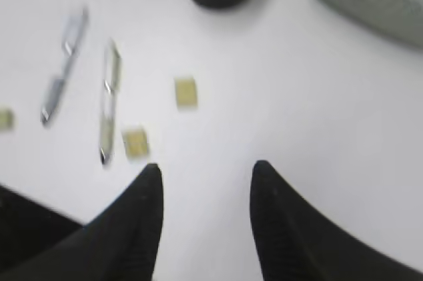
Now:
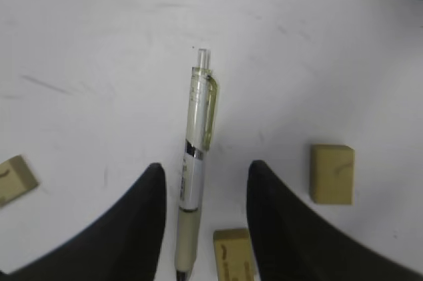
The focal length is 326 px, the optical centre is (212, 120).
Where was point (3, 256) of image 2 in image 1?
out of view
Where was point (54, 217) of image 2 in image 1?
[26, 139]
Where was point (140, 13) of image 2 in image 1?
[75, 13]
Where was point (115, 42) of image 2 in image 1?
[62, 29]
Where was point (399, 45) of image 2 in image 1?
[223, 15]
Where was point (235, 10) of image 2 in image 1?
[130, 6]
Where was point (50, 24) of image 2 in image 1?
[22, 24]
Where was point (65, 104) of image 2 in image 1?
[32, 68]
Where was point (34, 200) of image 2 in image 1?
[12, 129]
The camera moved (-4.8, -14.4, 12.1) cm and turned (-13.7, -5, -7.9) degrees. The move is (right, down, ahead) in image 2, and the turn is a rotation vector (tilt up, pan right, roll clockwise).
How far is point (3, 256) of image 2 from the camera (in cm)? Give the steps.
Match in image 1: out of view, so can't triangulate
Depth by eye ~ 21.4 cm
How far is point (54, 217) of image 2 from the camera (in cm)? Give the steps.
Match in image 1: (26, 139)
Lens distortion: small
Corrected for the turn = (26, 139) rotated by (13.7, 5, 7.9) degrees = (63, 38)
Shift in y = 38 - 217 = -179 px
Pixels from centre = 38 - 120 = -82 px
Depth = (focal length * move down - pixels from centre * move ahead) / shift = (326 * (-14.4) - (-82) * 12.1) / (-179) = (-4694.4 - (-992.2)) / (-179) = -3702.2 / (-179) = 20.7 cm
